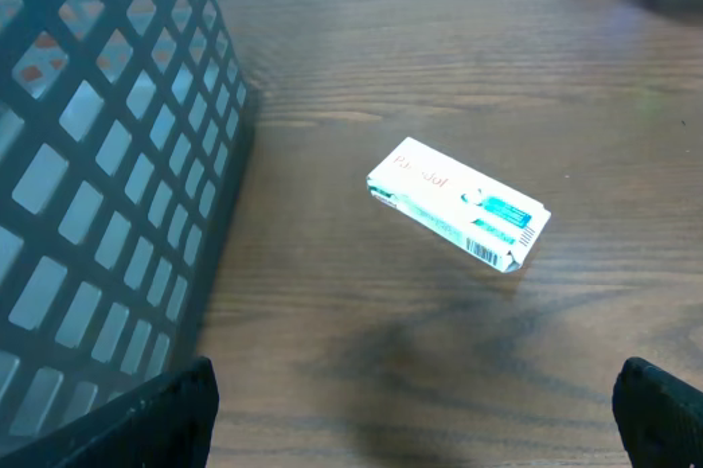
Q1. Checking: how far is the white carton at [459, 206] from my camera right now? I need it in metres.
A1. Roughly 0.31 m

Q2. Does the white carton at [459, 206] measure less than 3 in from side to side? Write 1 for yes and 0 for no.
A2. 1

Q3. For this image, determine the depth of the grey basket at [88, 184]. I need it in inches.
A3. Roughly 7 in

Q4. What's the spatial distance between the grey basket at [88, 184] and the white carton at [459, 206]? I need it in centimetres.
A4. Roughly 21 cm

